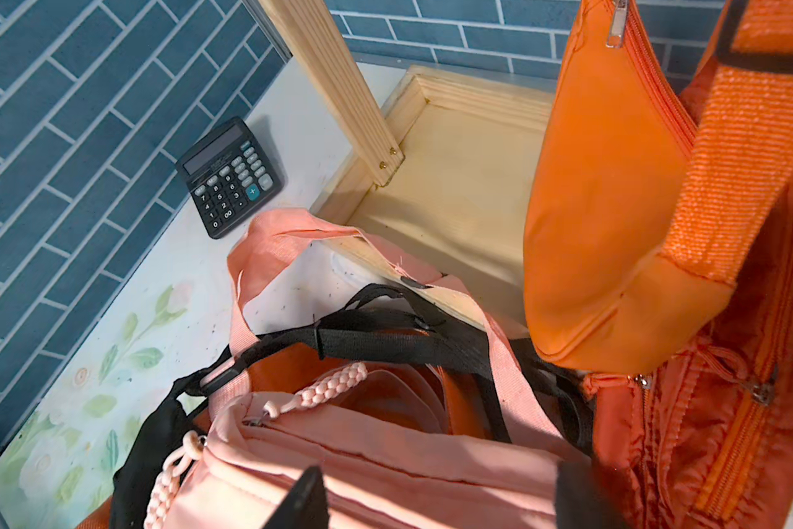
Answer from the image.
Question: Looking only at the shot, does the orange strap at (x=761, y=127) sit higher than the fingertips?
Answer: Yes.

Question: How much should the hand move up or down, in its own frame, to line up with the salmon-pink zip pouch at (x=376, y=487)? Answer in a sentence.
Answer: The up/down offset of the salmon-pink zip pouch at (x=376, y=487) from the tool axis, in the end effector's frame, is 12.3cm down.

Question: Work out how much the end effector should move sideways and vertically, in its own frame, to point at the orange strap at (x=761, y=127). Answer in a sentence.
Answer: The in-plane displacement from the gripper axis to the orange strap at (x=761, y=127) amounts to 8.4cm to the right and 6.5cm up.

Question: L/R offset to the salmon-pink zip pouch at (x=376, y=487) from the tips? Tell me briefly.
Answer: Estimate: 3.0cm to the left.

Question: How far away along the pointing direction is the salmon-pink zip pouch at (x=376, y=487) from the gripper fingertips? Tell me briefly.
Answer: 8.4cm more.

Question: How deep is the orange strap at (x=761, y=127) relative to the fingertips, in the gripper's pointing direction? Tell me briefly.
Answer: 4.7cm more.

